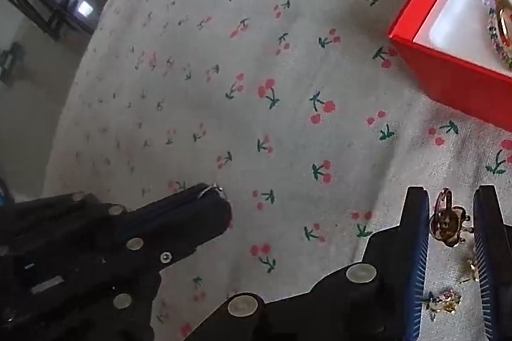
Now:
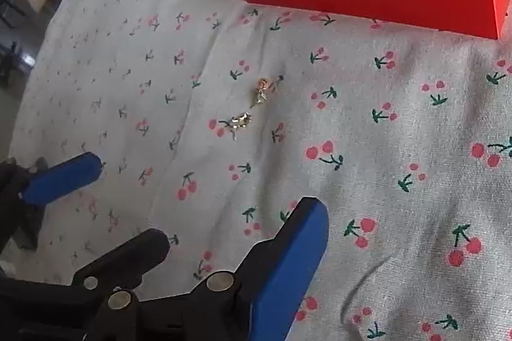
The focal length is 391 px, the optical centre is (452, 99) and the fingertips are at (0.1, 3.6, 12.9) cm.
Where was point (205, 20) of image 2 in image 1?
[366, 121]
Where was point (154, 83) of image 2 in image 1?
[280, 199]
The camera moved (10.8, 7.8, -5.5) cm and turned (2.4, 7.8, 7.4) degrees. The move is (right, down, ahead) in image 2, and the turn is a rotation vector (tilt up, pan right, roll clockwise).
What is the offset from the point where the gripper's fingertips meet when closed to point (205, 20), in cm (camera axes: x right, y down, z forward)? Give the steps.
Same point in image 1: (366, 121)
Lens distortion: too large to triangulate
Depth ≈ 22.7 cm
Right of the camera ≈ -17.1 cm
Down from the camera ≈ -5.4 cm
From the fingertips = (right, down, depth) − fingertips = (-17.1, -5.4, 22.7) − (0.1, 3.6, 12.9) = (-17.2, -9.0, 9.8) cm
If I closed now, would that point be between the fingertips? no
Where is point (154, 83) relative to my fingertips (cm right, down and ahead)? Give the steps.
Same point in image 1: (280, 199)
Lens distortion: too large to triangulate
Depth ≈ 21.4 cm
Right of the camera ≈ -20.7 cm
Down from the camera ≈ -1.1 cm
From the fingertips = (right, down, depth) − fingertips = (-20.7, -1.1, 21.4) − (0.1, 3.6, 12.9) = (-20.8, -4.7, 8.5) cm
If I closed now, would that point be between the fingertips? no
